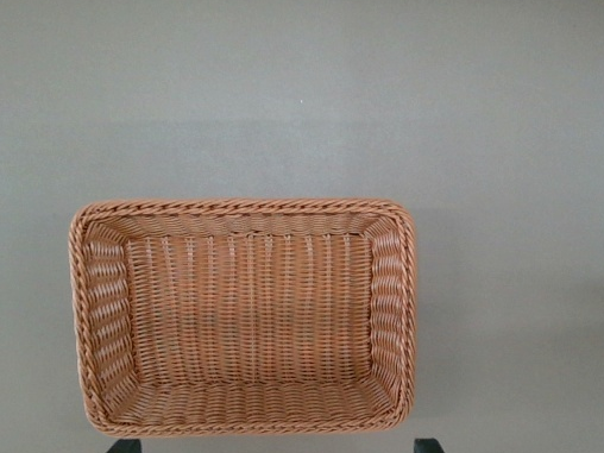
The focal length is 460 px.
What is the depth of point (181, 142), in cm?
49.6
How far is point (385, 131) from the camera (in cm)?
50.4
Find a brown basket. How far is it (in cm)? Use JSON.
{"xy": [231, 316], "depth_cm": 51.6}
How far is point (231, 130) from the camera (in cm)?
49.6
